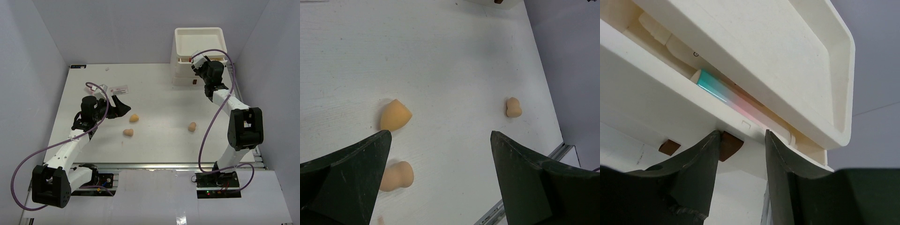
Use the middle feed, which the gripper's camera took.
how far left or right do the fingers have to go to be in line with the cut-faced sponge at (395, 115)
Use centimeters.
left by 7.0
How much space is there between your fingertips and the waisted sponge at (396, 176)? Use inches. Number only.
5.7
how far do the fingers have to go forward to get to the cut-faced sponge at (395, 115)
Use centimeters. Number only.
8.7
